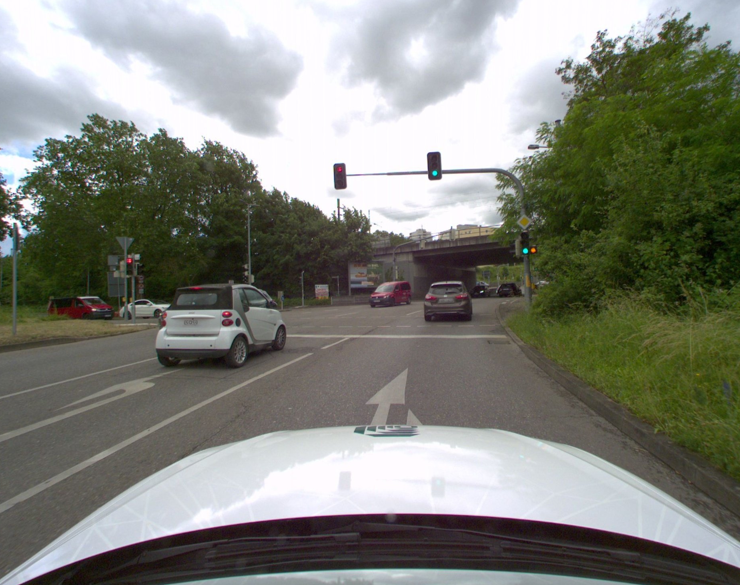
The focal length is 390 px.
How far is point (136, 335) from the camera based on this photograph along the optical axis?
42.7 feet

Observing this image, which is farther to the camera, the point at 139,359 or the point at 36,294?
the point at 36,294

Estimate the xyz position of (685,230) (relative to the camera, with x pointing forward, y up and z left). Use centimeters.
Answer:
(716, 117, -600)

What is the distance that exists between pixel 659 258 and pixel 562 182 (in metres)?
8.75

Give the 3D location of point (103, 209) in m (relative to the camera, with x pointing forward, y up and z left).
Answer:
(35.50, 7.41, 24.06)

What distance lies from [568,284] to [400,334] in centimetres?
457

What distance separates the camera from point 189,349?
704 centimetres

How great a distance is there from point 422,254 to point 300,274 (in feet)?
45.4

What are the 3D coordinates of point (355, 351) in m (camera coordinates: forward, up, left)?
(8.43, -1.25, 0.30)

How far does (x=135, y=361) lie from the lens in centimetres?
802

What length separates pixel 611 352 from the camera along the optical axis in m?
5.82

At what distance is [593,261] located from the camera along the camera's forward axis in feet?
27.1

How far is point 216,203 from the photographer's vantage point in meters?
41.5

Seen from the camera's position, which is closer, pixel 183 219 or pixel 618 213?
pixel 618 213

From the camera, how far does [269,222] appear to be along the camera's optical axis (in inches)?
1718

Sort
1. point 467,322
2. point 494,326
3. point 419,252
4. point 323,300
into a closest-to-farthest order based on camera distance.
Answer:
point 494,326 < point 467,322 < point 323,300 < point 419,252

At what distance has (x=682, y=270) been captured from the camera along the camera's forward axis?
22.0ft

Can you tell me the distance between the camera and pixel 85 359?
8316 mm

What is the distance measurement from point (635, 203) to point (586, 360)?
13.8 feet

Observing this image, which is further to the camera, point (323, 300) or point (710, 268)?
point (323, 300)

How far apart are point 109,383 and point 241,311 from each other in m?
2.28

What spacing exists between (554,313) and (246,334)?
725 cm

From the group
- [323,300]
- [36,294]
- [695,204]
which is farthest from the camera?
[36,294]
